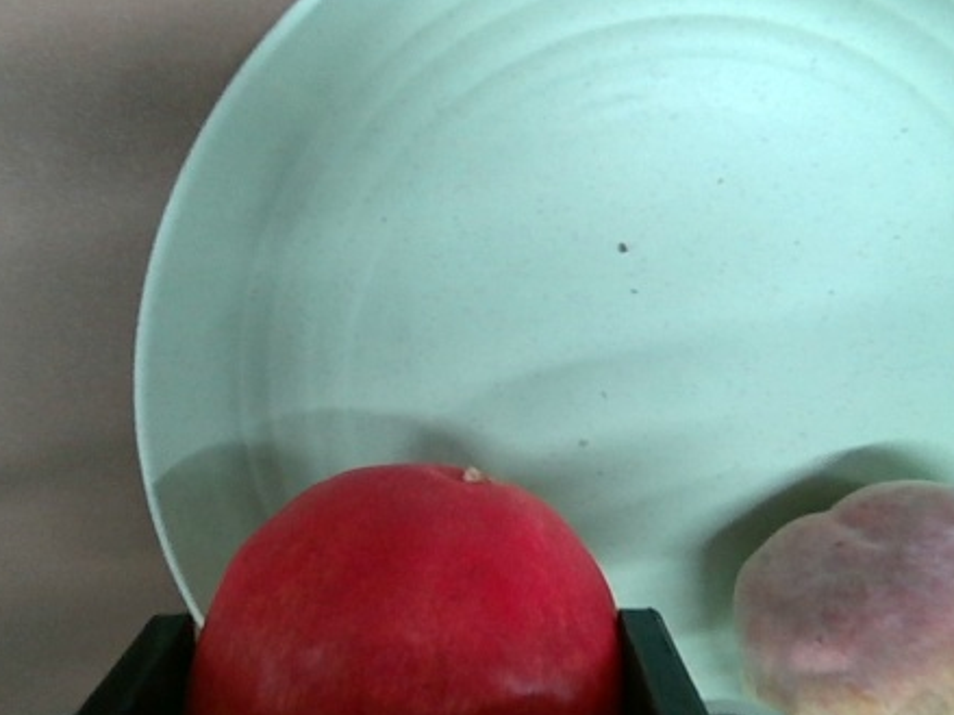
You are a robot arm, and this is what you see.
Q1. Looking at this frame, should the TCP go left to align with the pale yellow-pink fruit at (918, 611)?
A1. no

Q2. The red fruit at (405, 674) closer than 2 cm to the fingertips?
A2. no

